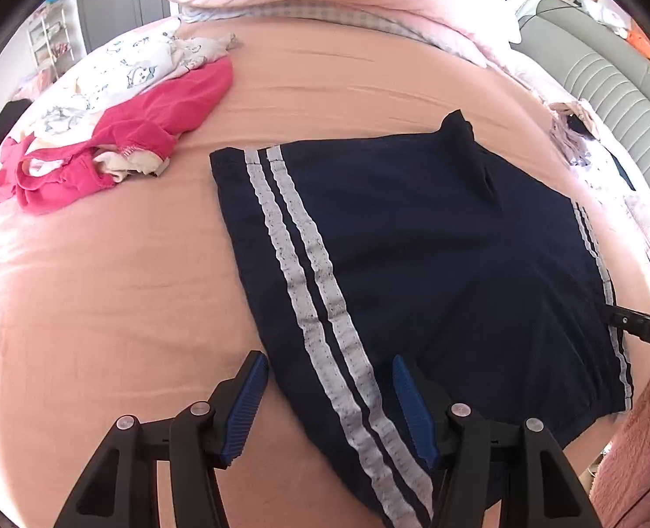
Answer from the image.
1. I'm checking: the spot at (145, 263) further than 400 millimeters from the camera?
no
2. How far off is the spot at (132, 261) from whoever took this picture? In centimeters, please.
15.9 centimeters
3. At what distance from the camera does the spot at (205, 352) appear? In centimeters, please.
14.1 centimeters
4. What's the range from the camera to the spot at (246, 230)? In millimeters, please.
182 millimeters
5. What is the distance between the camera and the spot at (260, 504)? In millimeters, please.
107 millimeters
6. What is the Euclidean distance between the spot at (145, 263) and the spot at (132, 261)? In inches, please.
0.5 inches
